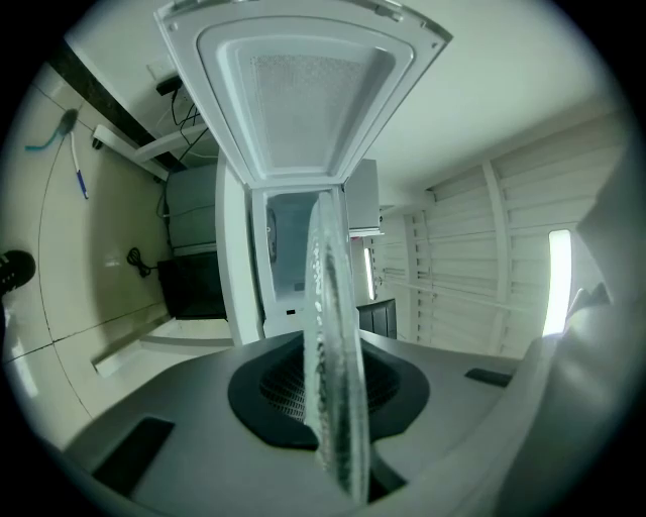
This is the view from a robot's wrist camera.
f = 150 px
the spot at pixel x=220, y=173 observed depth	8.7 inches
the spot at pixel x=425, y=225 observed depth	91.6 inches
the spot at pixel x=262, y=334 observed depth	14.8 inches
the spot at pixel x=438, y=140 observed depth	33.4 inches
the spot at pixel x=351, y=140 observed depth	8.5 inches
the spot at pixel x=249, y=168 observed depth	9.9 inches
range to the spot at pixel x=435, y=237	85.0 inches
line length the spot at pixel x=435, y=237 to the spot at pixel x=220, y=173	109.6 inches
